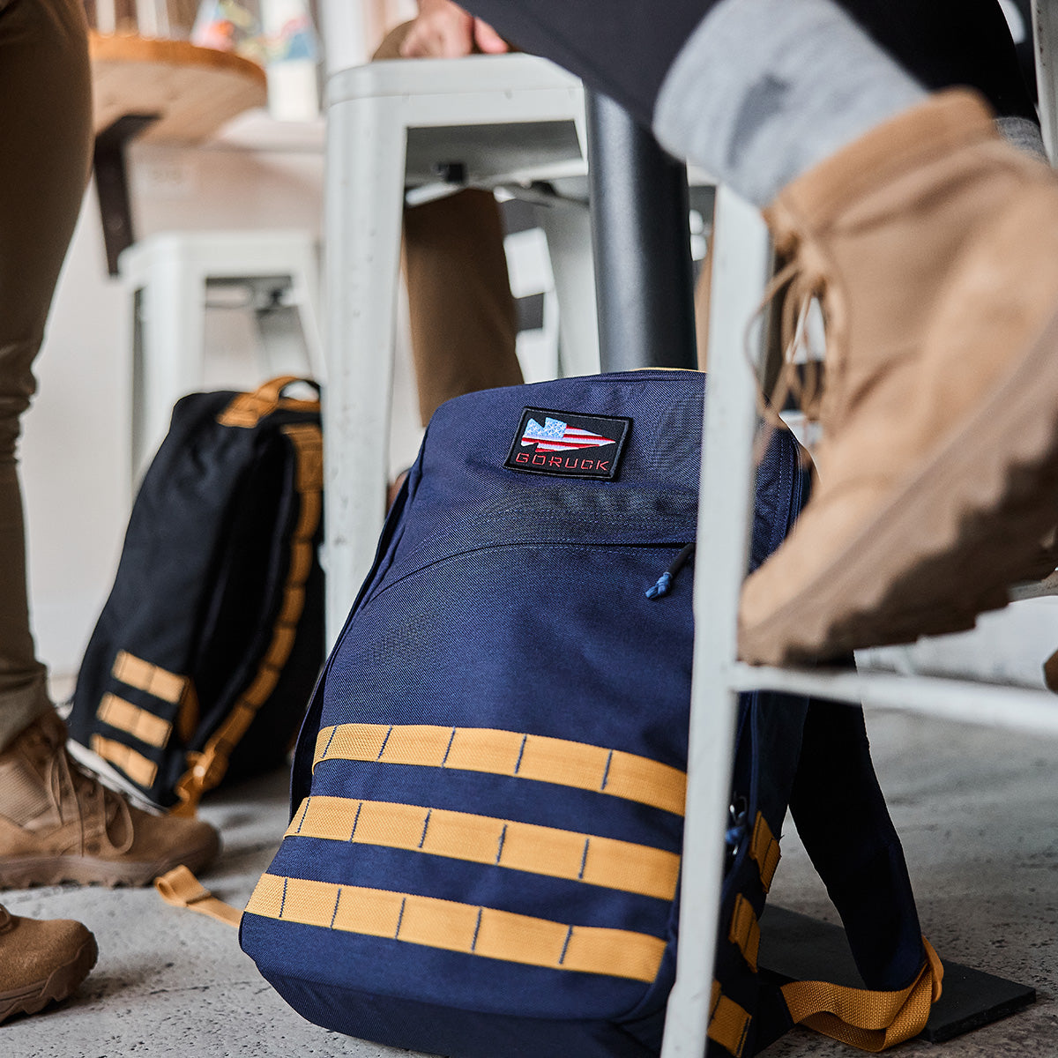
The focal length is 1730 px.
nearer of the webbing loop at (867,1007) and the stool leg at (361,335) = webbing loop
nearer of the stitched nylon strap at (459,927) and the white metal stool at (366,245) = stitched nylon strap
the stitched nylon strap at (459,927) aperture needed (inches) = 1.2
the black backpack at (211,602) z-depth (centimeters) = 177.5
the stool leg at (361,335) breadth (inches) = 2.4
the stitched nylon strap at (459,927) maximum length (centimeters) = 27.3
